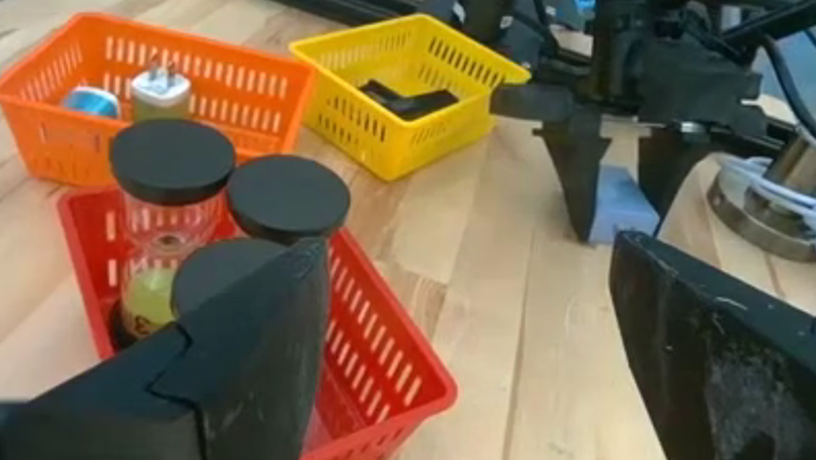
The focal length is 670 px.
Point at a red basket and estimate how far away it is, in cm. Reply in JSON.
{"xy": [388, 386], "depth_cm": 27.4}
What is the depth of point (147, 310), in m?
0.275
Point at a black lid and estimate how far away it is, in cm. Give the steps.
Position in the image: (174, 157)
Edge pixels: (110, 162), (233, 162)
Apparent span = 233 − 110 = 123 px
Physical span ≈ 4.3 cm
Distance = focal length × physical span / apparent span = 670 × 4.3 / 123 = 23.4 cm
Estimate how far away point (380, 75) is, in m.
0.539
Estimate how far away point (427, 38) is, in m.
0.556
